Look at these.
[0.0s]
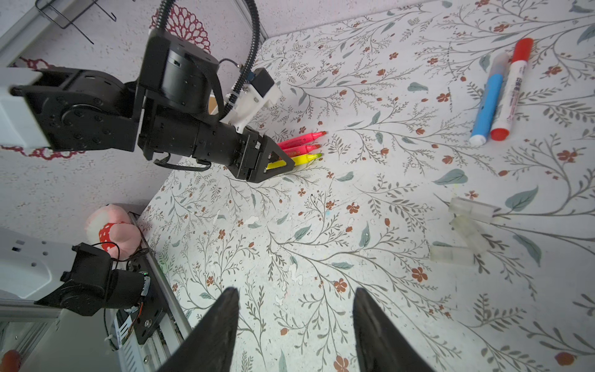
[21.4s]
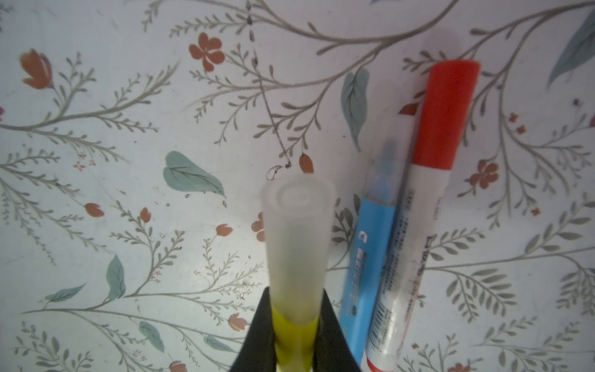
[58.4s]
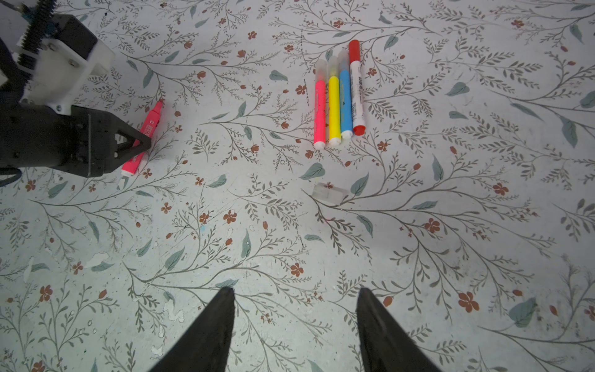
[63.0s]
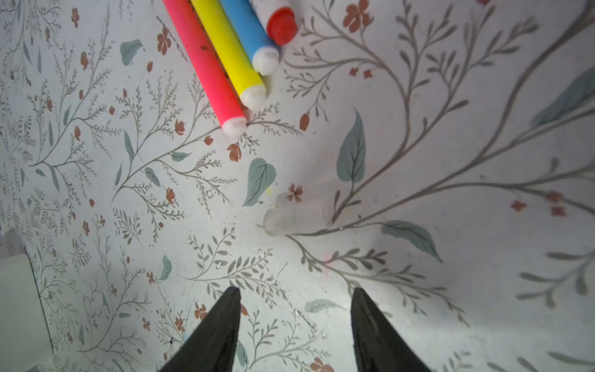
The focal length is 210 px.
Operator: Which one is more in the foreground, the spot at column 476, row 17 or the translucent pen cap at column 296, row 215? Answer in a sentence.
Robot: Of the spot at column 476, row 17 and the translucent pen cap at column 296, row 215, the lower depth value goes to the spot at column 476, row 17.
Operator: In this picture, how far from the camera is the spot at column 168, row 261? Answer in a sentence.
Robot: The camera sees the spot at column 168, row 261 at a depth of 18.4 cm.
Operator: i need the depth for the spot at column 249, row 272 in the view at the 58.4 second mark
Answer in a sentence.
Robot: The spot at column 249, row 272 in the view at the 58.4 second mark appears at a camera distance of 24.7 cm.
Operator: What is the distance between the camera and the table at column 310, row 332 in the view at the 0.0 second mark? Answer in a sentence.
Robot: The table at column 310, row 332 in the view at the 0.0 second mark is at a depth of 25.0 cm.
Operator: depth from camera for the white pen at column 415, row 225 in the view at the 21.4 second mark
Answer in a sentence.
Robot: The scene depth at the white pen at column 415, row 225 in the view at the 21.4 second mark is 9.0 cm.
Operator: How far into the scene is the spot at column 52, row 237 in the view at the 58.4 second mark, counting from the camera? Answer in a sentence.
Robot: The distance between the camera and the spot at column 52, row 237 in the view at the 58.4 second mark comes out to 29.0 cm.
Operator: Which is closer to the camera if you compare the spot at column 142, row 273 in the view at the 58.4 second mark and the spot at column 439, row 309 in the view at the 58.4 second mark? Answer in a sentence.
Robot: Of the spot at column 439, row 309 in the view at the 58.4 second mark and the spot at column 142, row 273 in the view at the 58.4 second mark, the one nearer the lens is the spot at column 439, row 309 in the view at the 58.4 second mark.
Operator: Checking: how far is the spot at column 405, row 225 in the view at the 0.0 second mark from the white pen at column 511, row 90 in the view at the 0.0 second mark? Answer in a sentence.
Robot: From the spot at column 405, row 225 in the view at the 0.0 second mark to the white pen at column 511, row 90 in the view at the 0.0 second mark it is 19.6 cm.
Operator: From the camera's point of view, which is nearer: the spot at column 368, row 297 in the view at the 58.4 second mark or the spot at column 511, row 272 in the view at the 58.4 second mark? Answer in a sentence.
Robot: Between the spot at column 368, row 297 in the view at the 58.4 second mark and the spot at column 511, row 272 in the view at the 58.4 second mark, the lens is nearest to the spot at column 368, row 297 in the view at the 58.4 second mark.
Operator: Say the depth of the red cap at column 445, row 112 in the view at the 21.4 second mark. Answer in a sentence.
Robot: The scene depth at the red cap at column 445, row 112 in the view at the 21.4 second mark is 8.0 cm.
